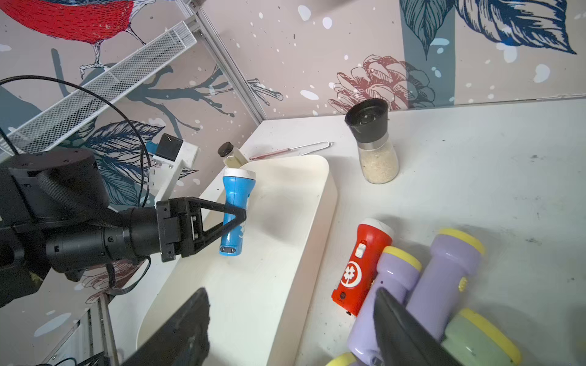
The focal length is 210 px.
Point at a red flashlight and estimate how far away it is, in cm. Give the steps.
Position in the image: (375, 233)
Edge pixels: (340, 305), (381, 222)
Apparent size = sqrt((381 - 340)^2 + (305 - 222)^2) = 93 px
True size: about 11.4 cm
Depth = focal length * true size / apparent size = 210 * 11.4 / 93 = 25.7 cm
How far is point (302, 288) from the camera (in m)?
0.273
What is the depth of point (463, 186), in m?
0.304
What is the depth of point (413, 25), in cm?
39.0
